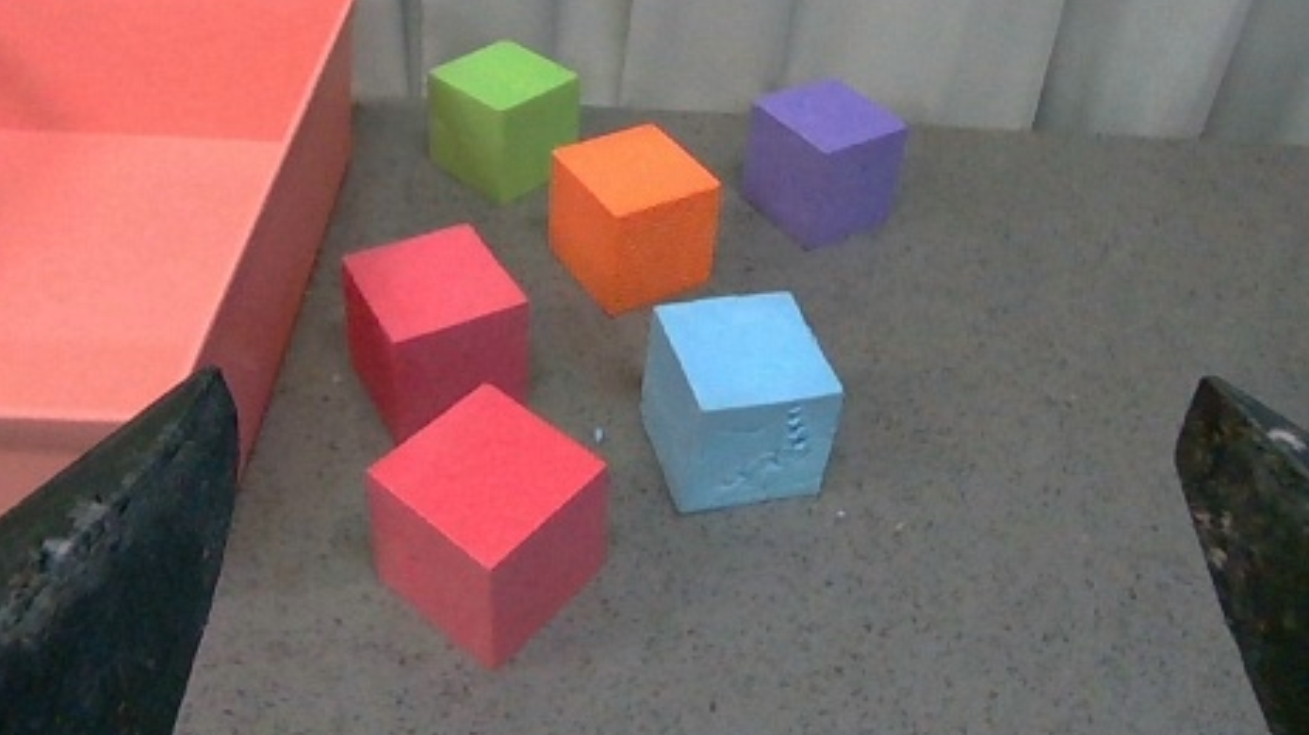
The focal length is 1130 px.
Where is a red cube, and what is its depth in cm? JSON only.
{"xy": [493, 501], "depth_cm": 37.6}
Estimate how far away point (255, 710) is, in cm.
37.0
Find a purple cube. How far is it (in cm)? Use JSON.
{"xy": [826, 148], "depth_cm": 57.8}
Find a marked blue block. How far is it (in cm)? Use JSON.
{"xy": [744, 388], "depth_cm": 42.8}
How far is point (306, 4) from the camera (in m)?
0.614
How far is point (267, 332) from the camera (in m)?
0.469
